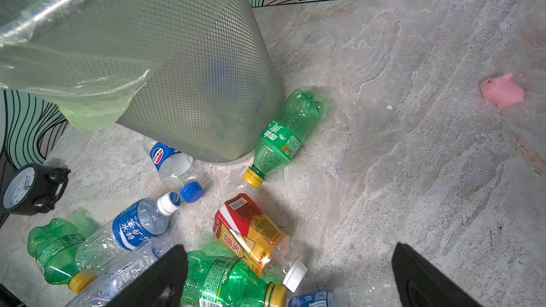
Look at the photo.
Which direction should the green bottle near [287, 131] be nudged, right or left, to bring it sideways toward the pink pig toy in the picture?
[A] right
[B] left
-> A
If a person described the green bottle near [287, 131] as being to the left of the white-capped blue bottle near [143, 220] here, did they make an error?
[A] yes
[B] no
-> A
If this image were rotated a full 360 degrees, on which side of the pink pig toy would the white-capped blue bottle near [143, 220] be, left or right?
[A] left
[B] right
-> A
